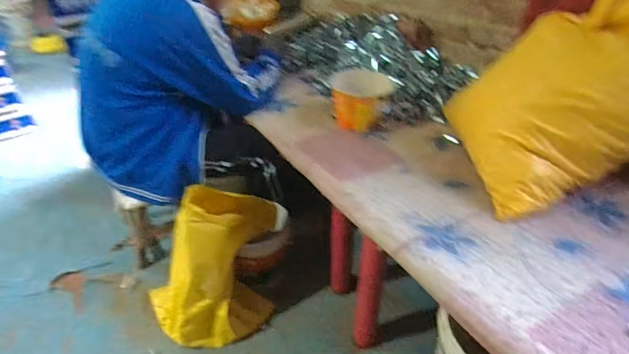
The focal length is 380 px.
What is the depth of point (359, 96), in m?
0.895
